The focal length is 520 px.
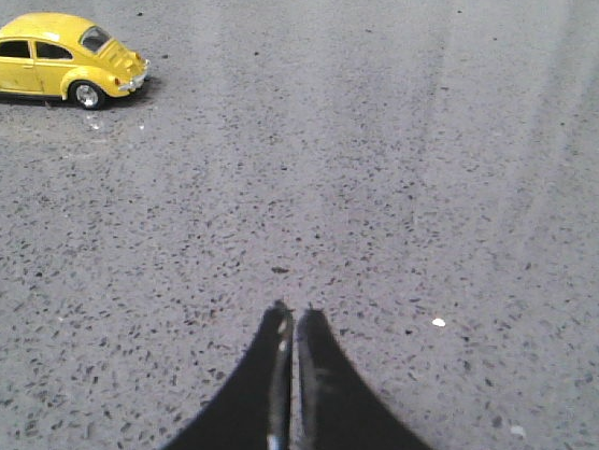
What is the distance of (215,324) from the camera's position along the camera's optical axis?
17.2cm

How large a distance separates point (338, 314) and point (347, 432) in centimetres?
10.5

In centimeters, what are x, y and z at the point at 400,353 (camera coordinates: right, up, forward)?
(3.1, -3.9, 16.4)

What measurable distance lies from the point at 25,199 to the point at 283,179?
110mm

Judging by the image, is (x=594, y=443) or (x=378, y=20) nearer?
(x=594, y=443)

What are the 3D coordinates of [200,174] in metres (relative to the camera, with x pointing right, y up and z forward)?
(-0.045, 0.023, 0.238)

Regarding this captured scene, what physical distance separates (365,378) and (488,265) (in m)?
0.069

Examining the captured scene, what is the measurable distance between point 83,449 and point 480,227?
0.157 metres

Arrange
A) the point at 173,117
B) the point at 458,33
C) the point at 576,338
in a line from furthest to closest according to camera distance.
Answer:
1. the point at 458,33
2. the point at 173,117
3. the point at 576,338

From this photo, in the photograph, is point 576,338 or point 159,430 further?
point 576,338

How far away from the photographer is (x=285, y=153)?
254mm

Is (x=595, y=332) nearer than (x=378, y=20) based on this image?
Yes

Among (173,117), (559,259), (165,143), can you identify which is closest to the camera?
(559,259)

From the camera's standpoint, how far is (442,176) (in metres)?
0.239

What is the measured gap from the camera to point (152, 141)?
26.1 centimetres

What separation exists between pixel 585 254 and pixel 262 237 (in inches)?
4.78

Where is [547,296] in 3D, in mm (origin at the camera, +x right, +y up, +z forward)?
(85, -24, 183)

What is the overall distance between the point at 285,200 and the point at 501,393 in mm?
111

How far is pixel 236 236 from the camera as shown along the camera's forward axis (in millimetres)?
205

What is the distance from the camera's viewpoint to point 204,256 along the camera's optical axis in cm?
19.6

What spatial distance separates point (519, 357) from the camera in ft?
0.538

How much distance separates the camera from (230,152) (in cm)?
25.3

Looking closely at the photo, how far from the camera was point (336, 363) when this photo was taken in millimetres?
89
